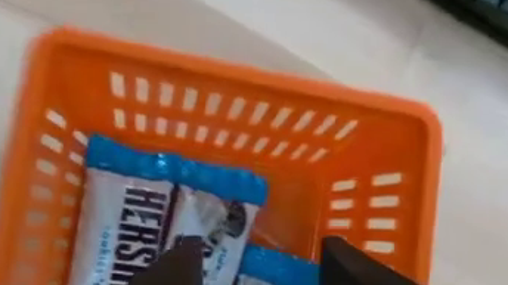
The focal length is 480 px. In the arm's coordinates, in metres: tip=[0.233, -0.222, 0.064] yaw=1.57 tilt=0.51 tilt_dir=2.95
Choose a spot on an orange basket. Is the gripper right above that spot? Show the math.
Orange basket: pixel (341, 145)
Where the gripper would land: (239, 259)
Error right in the picture ~ 0.031 m
Error up in the picture ~ 0.037 m
Picture right, in the arm's axes = (cos(yaw), sin(yaw)) = (cos(1.57), sin(1.57)) = (0.001, 1.000)
Picture up, in the arm's axes = (-sin(yaw), cos(yaw)) = (-1.000, 0.001)
Move = error right * picture right + error up * picture up = 0.031 * (0.001, 1.000) + 0.037 * (-1.000, 0.001) = (-0.037, 0.031) m
Target = tip + move = (0.233, -0.222) + (-0.037, 0.031) = (0.196, -0.191) m
Length of the move = sqrt((-0.037)**2 + 0.031**2) = 0.048 m
Lined up (within 0.02 m)? 0.048 >= 0.02, so no
